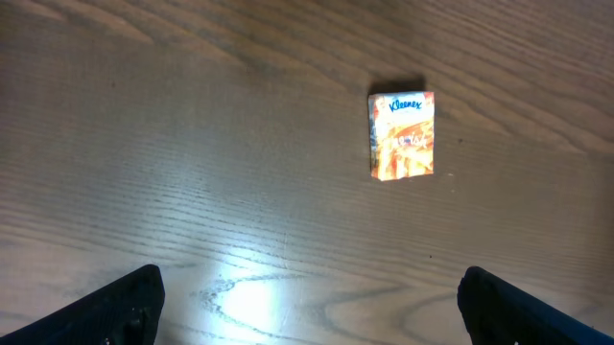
The real width of the small orange tissue pack is roughly 56 mm.
The camera depth at the small orange tissue pack is 261 mm.
